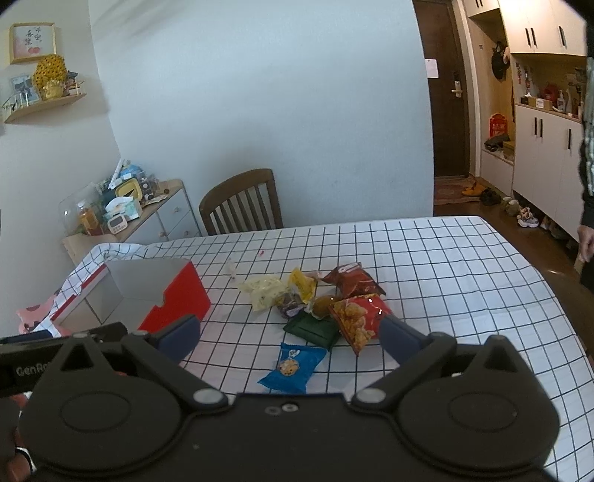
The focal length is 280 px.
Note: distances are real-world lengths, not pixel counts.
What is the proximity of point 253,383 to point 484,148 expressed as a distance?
3.12 meters

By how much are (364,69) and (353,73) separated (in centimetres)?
5.2

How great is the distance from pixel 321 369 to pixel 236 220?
0.98 meters

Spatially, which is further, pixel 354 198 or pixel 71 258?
pixel 354 198

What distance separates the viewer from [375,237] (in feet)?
2.02

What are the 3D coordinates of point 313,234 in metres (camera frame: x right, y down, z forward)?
(0.053, -0.046, 0.679)

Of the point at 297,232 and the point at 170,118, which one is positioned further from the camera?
the point at 170,118

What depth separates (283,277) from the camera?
1.842 ft

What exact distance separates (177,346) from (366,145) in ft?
4.17

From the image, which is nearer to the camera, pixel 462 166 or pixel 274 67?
pixel 274 67

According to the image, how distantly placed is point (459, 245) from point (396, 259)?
0.16m

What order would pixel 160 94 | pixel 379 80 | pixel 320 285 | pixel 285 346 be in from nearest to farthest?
pixel 285 346
pixel 320 285
pixel 379 80
pixel 160 94

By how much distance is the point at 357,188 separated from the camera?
1306 millimetres

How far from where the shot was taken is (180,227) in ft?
4.25

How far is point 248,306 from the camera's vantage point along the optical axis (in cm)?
50.5

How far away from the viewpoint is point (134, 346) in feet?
0.24

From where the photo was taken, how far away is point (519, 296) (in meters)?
0.36

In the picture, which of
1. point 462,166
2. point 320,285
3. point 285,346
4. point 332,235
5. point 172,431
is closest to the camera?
point 172,431

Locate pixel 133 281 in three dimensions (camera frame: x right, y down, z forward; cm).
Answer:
(-36.4, 6.6, 55.6)

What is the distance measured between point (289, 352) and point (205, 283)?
0.29 m

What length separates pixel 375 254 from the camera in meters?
0.56

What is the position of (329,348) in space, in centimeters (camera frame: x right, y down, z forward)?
(5.4, 13.9, 38.3)

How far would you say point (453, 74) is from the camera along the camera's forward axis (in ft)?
6.72
